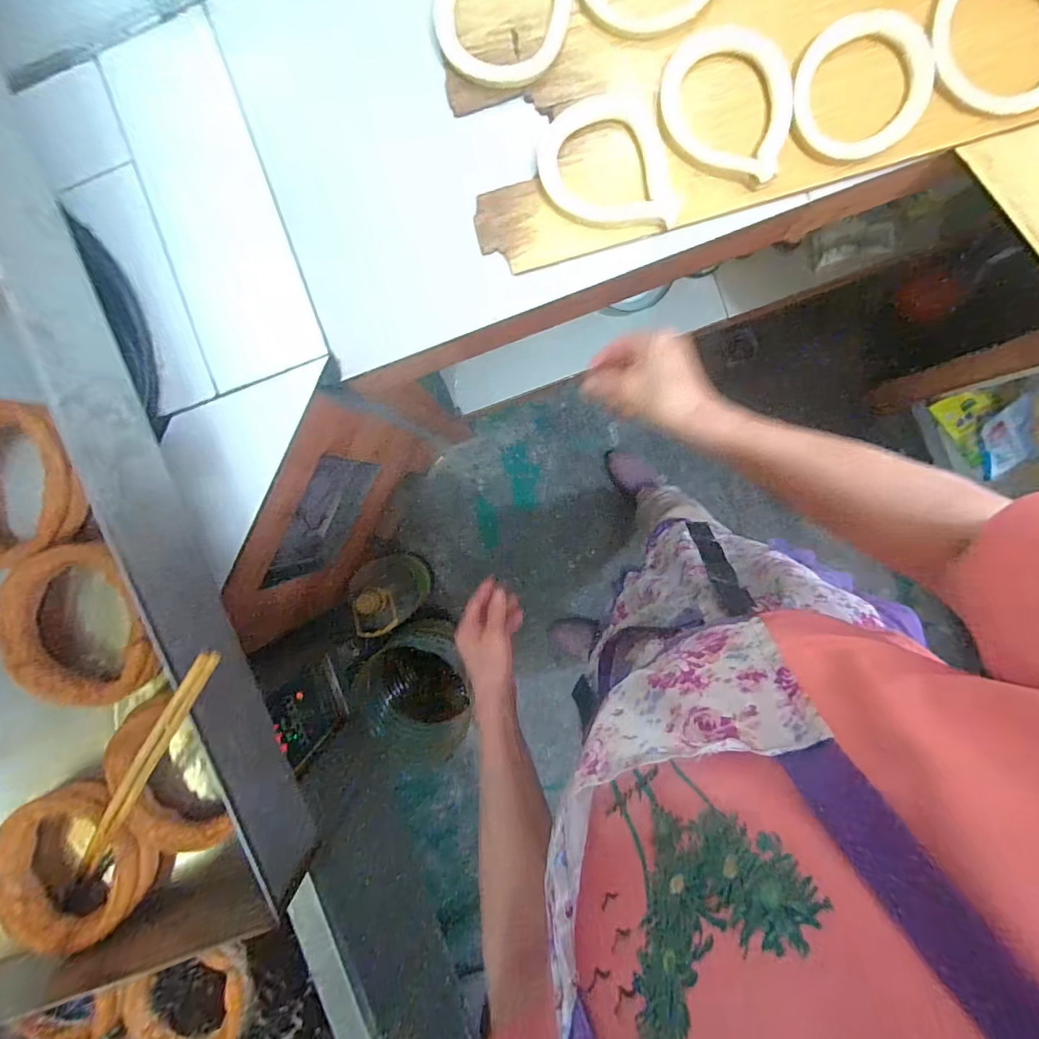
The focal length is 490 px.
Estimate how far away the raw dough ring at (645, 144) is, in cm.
56.7
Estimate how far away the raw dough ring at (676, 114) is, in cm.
55.5
